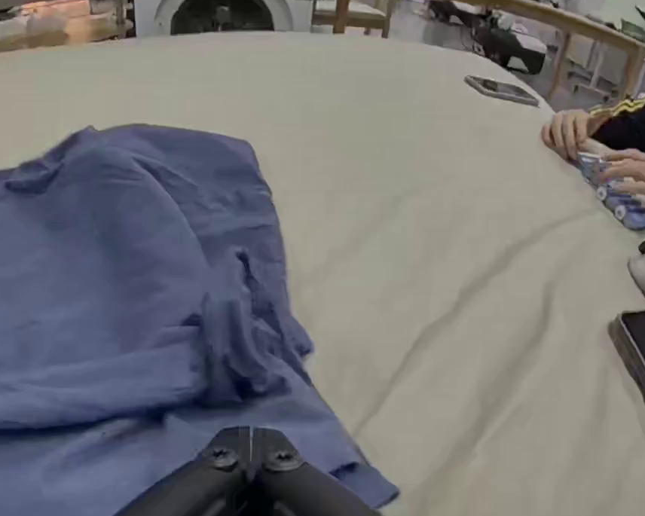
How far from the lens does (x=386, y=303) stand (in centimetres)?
27.7

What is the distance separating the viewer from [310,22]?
4.275ft

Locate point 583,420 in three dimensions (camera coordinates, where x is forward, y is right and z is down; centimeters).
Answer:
(22.1, 16.2, 9.7)

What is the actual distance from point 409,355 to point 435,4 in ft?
22.533

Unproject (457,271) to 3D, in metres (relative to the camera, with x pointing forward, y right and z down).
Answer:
(0.310, 0.100, 0.010)

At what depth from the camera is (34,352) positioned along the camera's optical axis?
0.671 ft

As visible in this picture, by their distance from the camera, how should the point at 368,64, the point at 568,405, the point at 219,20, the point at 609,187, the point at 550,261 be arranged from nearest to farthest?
the point at 568,405, the point at 550,261, the point at 609,187, the point at 368,64, the point at 219,20

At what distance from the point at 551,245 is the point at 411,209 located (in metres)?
0.135

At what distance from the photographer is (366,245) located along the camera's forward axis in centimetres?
32.0

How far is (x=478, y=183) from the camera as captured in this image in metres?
0.426

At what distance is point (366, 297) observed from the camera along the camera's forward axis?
279mm

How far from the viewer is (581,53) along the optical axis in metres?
4.351

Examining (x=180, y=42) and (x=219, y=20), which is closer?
(x=180, y=42)

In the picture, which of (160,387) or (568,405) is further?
(568,405)

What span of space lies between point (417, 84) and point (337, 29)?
91.0 cm

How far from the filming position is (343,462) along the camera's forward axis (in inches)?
6.53

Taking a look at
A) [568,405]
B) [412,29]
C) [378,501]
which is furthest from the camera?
[412,29]

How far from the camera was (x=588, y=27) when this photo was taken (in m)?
1.452

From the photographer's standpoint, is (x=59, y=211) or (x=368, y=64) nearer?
(x=59, y=211)

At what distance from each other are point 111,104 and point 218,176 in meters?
0.271

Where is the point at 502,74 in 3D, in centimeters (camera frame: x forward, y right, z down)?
(86.9, 42.2, -40.4)

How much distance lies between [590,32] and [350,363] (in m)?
1.982

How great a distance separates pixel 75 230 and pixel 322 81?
462 mm
